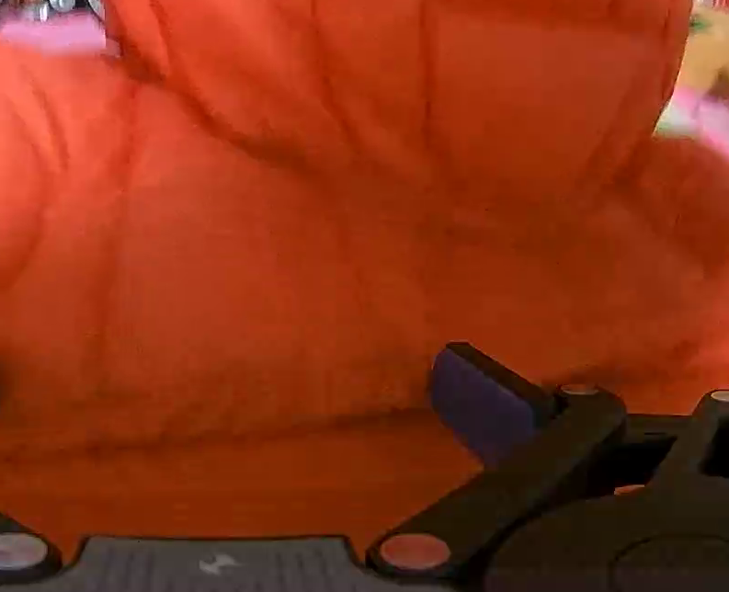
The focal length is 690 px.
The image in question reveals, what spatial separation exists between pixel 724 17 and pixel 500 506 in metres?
0.684

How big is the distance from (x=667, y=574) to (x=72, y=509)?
122 mm

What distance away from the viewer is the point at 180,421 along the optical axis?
0.155m

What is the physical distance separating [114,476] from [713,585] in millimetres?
126

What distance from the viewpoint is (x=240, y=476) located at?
6.12 inches

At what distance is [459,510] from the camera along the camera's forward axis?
7.5 cm

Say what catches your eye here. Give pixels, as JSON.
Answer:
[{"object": "orange puffy jacket", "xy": [219, 253]}]

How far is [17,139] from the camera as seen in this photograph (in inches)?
6.60

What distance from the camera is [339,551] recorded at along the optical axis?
66mm

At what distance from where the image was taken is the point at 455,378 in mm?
136

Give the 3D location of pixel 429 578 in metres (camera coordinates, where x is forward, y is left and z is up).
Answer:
(0.065, -0.008, -0.028)

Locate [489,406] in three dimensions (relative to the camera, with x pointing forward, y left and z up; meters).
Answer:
(0.123, -0.023, -0.020)

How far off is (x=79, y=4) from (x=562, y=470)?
0.426m

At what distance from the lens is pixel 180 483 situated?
150 mm

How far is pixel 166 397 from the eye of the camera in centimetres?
15.3
